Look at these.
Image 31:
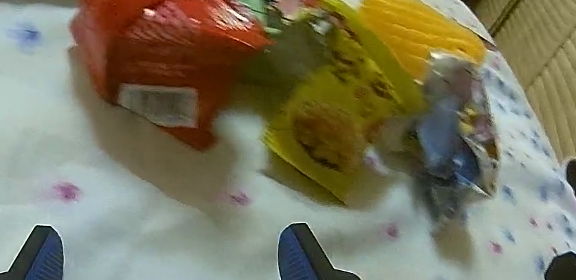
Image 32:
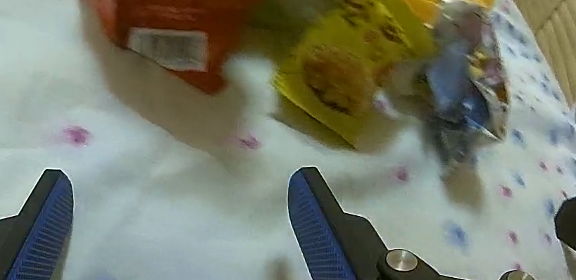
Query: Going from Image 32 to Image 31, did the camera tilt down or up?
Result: up
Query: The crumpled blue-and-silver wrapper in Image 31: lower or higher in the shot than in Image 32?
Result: lower
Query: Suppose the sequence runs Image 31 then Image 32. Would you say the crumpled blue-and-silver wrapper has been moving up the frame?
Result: yes
